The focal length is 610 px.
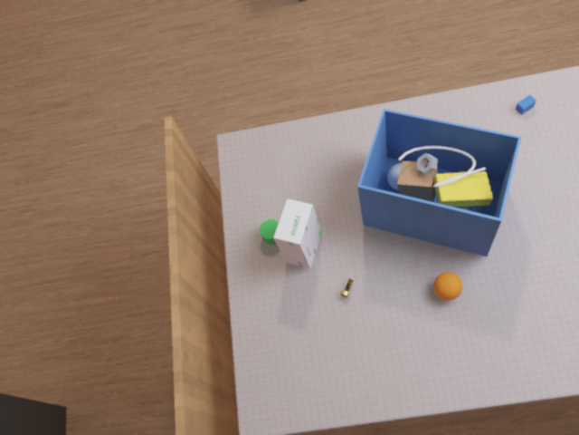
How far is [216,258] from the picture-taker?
5.921ft

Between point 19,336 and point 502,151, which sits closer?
point 502,151

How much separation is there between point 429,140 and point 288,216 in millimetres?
377

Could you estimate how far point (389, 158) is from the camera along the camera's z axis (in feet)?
5.089

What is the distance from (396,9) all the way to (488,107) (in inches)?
51.43

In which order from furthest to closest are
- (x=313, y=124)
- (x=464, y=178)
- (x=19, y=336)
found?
1. (x=19, y=336)
2. (x=313, y=124)
3. (x=464, y=178)

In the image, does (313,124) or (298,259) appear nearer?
(298,259)

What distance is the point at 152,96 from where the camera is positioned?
273.9 centimetres

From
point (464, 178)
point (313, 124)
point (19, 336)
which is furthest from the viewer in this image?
point (19, 336)

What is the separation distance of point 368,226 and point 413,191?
6.26 inches

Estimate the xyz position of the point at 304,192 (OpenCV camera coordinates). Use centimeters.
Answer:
(3.8, -6.4, 155.7)

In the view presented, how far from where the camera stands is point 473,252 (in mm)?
1416

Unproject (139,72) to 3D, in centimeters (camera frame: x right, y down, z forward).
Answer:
(-69.3, -67.2, 280.6)

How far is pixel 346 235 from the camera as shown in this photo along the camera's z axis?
1.493 m

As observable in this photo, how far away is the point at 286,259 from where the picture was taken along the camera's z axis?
1.465 m

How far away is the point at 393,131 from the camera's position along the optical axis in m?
1.428

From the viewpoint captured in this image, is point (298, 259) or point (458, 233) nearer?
point (458, 233)

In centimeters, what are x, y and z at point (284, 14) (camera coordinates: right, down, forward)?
(-2.3, -93.7, 279.7)

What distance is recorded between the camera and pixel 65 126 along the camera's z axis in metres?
2.755

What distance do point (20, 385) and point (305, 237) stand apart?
1.548m

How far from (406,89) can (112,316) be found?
1.504 metres

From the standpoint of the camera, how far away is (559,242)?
1399 mm

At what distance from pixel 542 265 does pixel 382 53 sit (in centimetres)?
149.5
